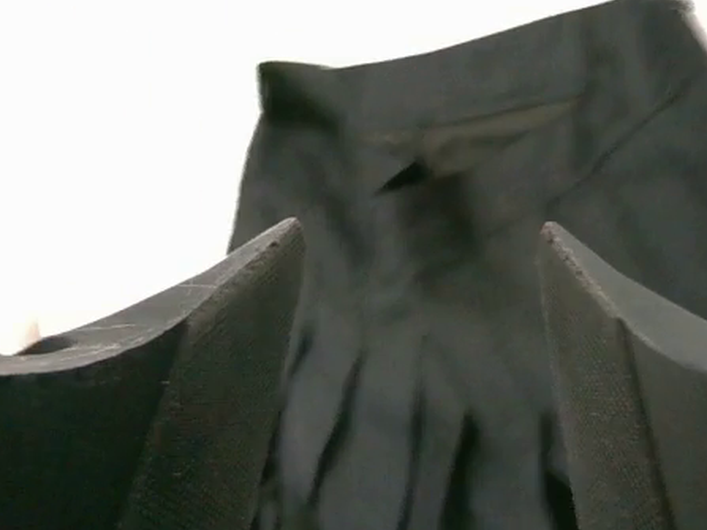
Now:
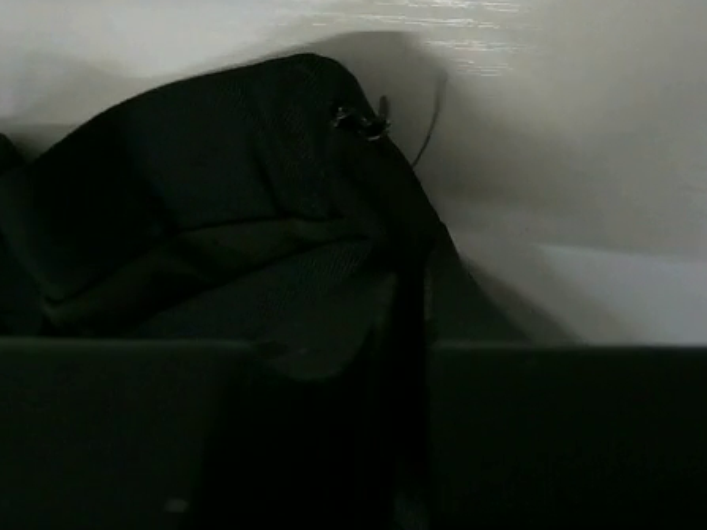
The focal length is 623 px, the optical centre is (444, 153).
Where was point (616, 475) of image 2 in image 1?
on the gripper
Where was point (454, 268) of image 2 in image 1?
on the gripper
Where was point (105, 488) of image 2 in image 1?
on the gripper
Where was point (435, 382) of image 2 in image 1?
on the gripper
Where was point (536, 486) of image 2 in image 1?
on the gripper
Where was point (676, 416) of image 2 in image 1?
on the gripper
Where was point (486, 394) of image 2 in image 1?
on the gripper
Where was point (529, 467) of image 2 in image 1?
on the gripper
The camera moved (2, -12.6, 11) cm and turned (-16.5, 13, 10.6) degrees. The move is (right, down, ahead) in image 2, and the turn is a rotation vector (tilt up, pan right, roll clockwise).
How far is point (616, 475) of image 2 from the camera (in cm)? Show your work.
Match in image 1: it moves with the camera, so can't triangulate
Depth: about 2.9 cm
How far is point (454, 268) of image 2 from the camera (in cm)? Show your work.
Match in image 1: it moves with the camera, so can't triangulate
Depth: about 11.1 cm
